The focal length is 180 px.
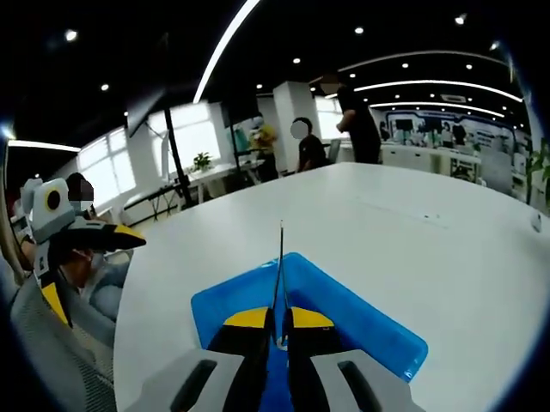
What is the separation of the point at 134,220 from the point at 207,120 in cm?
284.1

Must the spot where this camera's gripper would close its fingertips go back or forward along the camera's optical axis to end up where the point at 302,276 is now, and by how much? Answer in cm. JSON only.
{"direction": "forward", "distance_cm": 5.8}

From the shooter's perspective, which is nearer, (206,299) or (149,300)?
(206,299)

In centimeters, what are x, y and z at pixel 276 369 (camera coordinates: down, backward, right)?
(13.1, -11.9, -0.1)

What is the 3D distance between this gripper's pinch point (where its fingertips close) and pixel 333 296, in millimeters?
49

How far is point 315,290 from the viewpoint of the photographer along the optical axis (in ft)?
0.548

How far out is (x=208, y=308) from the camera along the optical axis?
5.83 inches

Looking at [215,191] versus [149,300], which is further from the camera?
[215,191]

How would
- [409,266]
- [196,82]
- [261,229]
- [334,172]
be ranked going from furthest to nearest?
[196,82]
[334,172]
[261,229]
[409,266]

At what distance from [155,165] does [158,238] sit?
12.488ft

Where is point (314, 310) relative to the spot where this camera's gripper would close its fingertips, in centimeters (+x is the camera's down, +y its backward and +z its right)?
(3.4, -4.7, 3.5)

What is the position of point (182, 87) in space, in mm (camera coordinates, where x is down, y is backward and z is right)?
(-2671, -2570, -1919)

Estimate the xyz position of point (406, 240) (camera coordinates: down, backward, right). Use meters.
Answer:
(0.036, -0.251, 0.218)

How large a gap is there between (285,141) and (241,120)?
2.492 m

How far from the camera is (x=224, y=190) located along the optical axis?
2732 millimetres

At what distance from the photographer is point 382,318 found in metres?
0.099

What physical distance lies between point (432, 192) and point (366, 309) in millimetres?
539

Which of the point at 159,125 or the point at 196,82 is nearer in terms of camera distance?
the point at 196,82

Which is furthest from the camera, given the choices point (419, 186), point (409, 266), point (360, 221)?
point (419, 186)

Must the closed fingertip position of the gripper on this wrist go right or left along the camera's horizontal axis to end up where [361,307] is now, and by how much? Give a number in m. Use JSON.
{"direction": "right", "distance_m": 0.060}

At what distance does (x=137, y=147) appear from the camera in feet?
9.402

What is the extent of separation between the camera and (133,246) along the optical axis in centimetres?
17.2

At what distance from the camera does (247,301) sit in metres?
0.179

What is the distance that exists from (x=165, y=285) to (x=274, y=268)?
7.96 inches

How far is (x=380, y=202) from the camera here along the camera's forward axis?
16.10 inches

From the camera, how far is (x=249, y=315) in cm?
8.8

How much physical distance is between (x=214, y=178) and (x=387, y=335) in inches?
80.85
